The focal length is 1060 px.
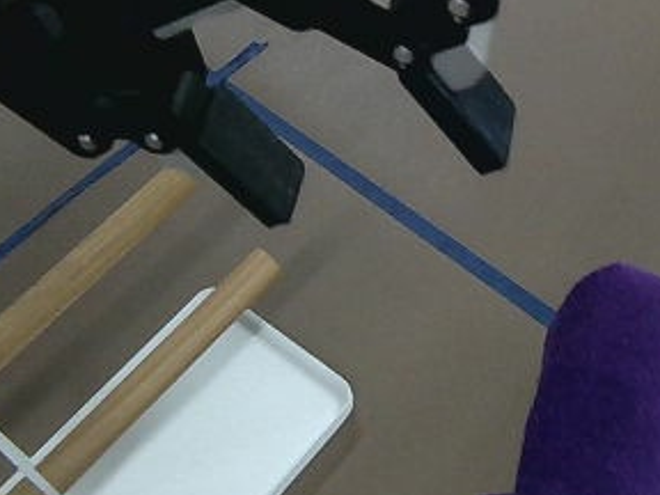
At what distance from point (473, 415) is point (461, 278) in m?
0.076

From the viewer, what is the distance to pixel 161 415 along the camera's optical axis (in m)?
0.538

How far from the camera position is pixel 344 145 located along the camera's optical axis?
610 mm

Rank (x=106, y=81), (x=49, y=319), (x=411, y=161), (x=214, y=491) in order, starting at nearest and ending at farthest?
1. (x=106, y=81)
2. (x=49, y=319)
3. (x=214, y=491)
4. (x=411, y=161)

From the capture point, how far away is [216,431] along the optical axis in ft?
1.725

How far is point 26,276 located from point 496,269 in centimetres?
26.2

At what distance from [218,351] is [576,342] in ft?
1.122

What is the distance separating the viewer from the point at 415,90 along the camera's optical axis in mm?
252

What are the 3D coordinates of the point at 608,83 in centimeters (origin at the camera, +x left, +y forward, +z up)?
(-15.9, 59.1, 9.3)

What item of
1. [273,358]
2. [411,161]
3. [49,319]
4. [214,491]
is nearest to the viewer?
[49,319]

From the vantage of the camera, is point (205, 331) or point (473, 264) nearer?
point (205, 331)

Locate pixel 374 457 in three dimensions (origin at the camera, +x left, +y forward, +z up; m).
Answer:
(-0.021, 0.499, -0.096)

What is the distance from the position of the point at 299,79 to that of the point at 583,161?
186 mm

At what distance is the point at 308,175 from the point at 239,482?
0.586ft

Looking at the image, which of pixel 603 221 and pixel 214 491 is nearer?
pixel 214 491

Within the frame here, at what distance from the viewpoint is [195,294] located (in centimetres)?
57.5

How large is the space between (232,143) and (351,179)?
1.033 ft

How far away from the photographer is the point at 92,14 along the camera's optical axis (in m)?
0.245

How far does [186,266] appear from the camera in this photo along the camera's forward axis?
1.926 ft

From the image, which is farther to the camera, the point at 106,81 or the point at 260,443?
the point at 260,443

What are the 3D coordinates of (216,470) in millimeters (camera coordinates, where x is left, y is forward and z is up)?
(53, 514, -104)

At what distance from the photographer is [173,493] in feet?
1.681

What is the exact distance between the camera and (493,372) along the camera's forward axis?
1.672ft
